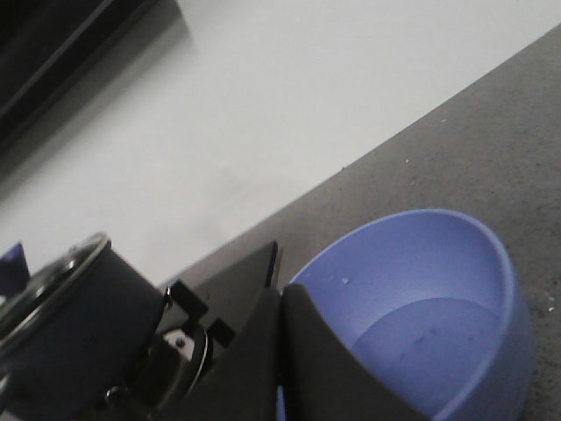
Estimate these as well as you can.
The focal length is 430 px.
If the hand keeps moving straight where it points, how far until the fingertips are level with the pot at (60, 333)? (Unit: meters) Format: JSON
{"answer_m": 0.175}
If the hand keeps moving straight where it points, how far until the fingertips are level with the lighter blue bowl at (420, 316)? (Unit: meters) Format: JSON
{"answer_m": 0.127}
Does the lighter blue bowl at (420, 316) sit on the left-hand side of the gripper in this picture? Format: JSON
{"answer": false}
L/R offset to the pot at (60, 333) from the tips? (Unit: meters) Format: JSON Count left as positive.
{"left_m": 0.166}
